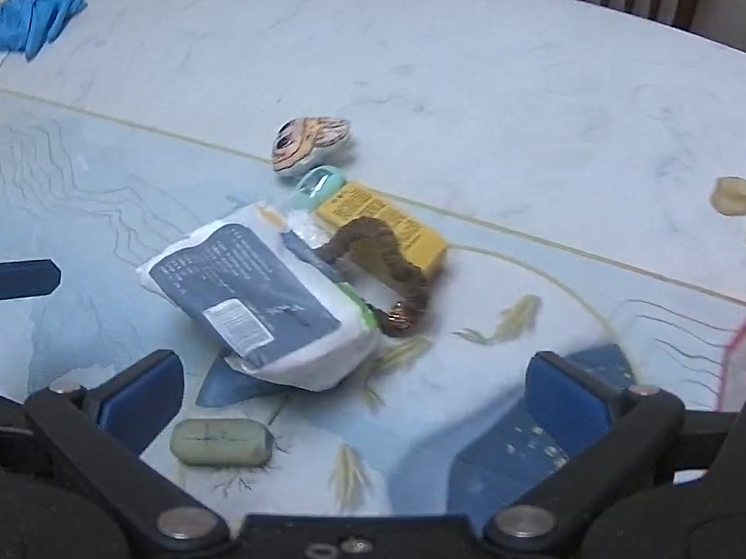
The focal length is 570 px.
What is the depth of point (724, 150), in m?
0.375
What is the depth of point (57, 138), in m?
0.473
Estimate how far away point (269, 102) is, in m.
0.459
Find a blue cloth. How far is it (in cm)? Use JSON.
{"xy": [17, 21], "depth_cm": 58.7}
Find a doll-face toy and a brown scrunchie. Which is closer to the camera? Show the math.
Doll-face toy: at (309, 142), depth ~ 38.3 cm
Brown scrunchie: at (389, 263), depth ~ 29.3 cm
Compare the depths: 29.3 < 38.3
Closer to the camera: brown scrunchie
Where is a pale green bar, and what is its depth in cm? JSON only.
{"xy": [219, 443], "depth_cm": 27.0}
